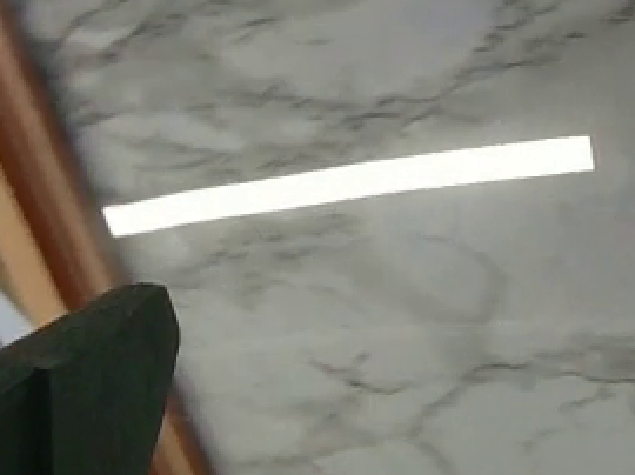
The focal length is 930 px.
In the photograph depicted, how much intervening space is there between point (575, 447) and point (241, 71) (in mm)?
137

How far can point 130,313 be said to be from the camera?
0.446 feet

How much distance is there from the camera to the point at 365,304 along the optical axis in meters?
0.261

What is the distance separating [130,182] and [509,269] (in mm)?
113

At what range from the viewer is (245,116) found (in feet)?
0.823

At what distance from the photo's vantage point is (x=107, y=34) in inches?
10.17

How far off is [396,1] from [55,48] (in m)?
0.104

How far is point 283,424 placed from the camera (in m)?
0.296

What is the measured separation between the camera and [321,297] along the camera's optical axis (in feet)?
0.877

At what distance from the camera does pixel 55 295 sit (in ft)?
0.914

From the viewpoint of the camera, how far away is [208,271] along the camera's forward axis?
0.281 meters

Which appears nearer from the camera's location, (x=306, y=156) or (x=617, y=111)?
(x=617, y=111)

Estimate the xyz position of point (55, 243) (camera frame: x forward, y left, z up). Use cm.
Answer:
(28.1, 7.4, -0.1)

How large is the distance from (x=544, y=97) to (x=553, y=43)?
1.3 cm

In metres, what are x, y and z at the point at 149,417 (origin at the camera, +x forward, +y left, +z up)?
(0.144, 0.024, -0.026)

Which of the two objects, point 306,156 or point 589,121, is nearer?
point 589,121

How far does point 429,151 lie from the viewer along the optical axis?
0.232 meters

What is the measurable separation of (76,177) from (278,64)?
8.0cm

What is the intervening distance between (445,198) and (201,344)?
0.100 meters

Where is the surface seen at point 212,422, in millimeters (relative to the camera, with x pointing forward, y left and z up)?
(309, 32, -59)
